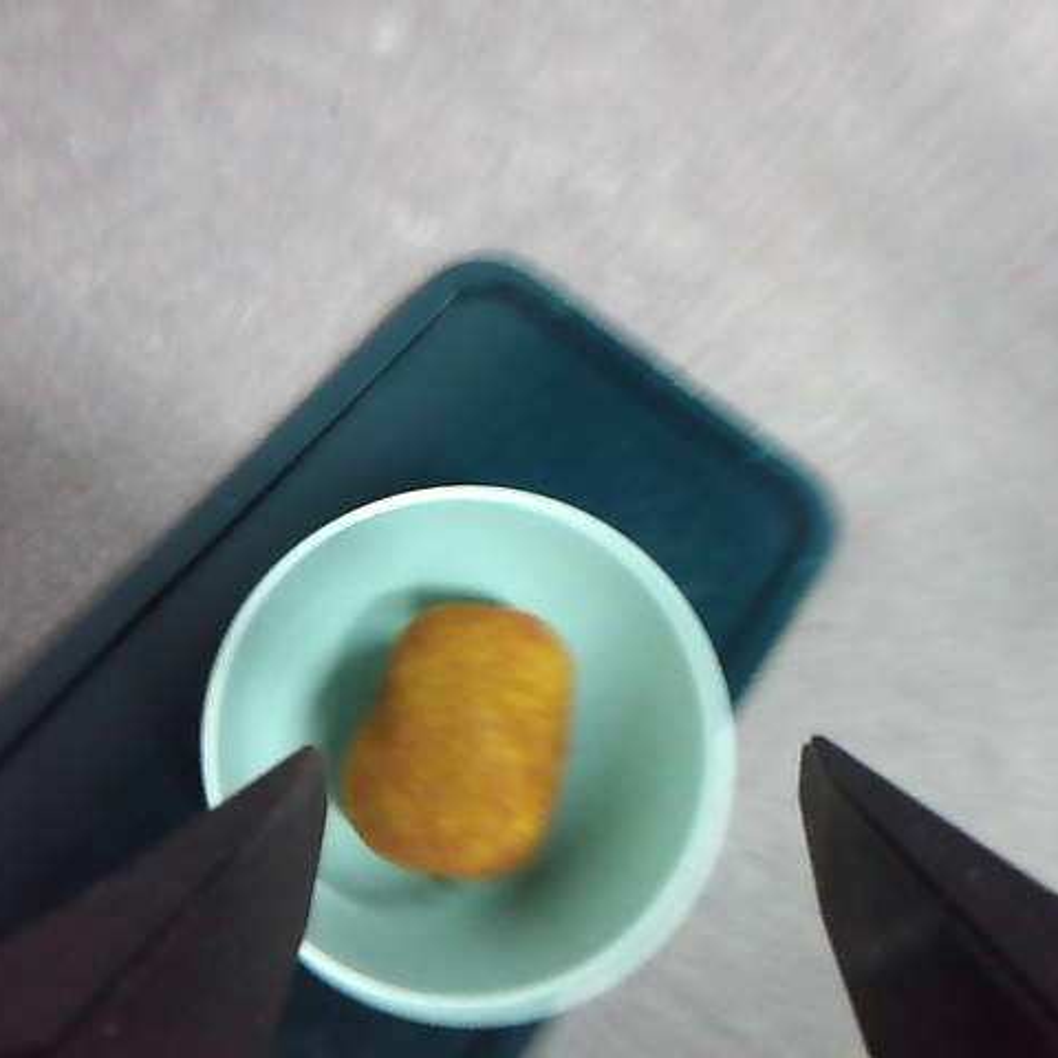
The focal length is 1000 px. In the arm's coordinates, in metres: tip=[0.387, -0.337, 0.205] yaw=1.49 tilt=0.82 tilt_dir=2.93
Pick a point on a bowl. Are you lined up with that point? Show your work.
Bowl: at (673, 772)
Going straight down, the gripper lands at: (488, 906)
Gap right in the image ≈ 0.044 m
Gap up in the image ≈ 0.030 m
Image right, in the arm's axes = (cos(yaw), sin(yaw)) = (cos(1.49), sin(1.49)) = (0.081, 0.997)
Image up, in the arm's axes = (-sin(yaw), cos(yaw)) = (-0.997, 0.081)
Move = gap right × image right + gap up × image up = 0.044 × (0.081, 0.997) + 0.030 × (-0.997, 0.081) = (-0.026, 0.046) m
New position = tip + move = (0.387, -0.337) + (-0.026, 0.046) = (0.361, -0.291) m
Length of the move = √((-0.026)² + 0.046²) = 0.053 m
Lined up (within 0.02 m)? 0.053 ≥ 0.02, so no
